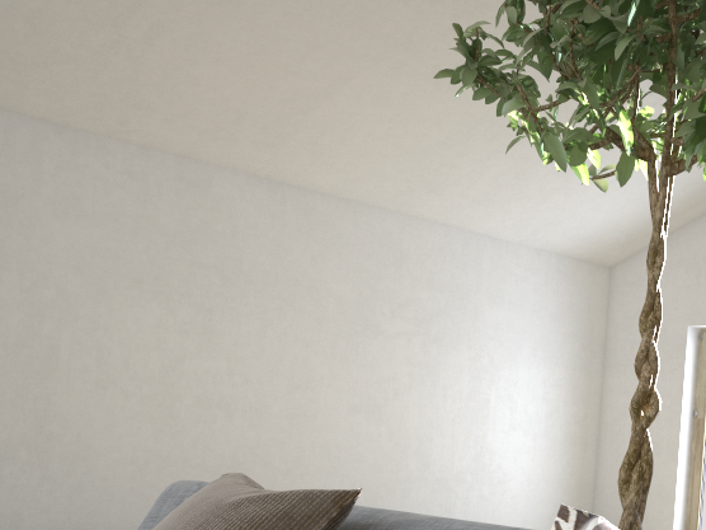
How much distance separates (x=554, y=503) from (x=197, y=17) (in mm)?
5750

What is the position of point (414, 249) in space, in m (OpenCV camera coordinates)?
(0.52, -0.12, 9.66)

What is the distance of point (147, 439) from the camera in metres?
8.03

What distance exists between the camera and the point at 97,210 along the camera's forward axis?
26.2 feet

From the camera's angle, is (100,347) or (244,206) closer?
(100,347)

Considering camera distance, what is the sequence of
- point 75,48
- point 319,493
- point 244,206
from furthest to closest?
point 244,206
point 75,48
point 319,493

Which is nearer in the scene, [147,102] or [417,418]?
[147,102]

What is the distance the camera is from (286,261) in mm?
8860

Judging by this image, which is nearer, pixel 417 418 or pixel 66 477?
pixel 66 477

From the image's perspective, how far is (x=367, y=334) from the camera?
9.28m

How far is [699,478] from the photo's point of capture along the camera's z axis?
33.2 ft

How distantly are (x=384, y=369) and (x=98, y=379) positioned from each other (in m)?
2.49

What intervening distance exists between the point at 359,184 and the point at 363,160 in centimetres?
35

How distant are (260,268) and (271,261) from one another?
4.4 inches

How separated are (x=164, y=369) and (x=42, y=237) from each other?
4.01 ft

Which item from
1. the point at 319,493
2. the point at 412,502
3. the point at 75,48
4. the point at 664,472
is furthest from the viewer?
the point at 664,472

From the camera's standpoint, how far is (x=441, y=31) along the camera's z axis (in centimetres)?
751

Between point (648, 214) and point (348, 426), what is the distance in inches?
136

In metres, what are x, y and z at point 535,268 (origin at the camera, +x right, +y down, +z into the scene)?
(1.70, 0.03, 10.53)

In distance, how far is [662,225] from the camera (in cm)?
204

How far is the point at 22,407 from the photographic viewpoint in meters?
7.52

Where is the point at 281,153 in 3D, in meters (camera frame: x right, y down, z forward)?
(-0.51, -0.80, 8.54)

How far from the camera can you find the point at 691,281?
10376mm
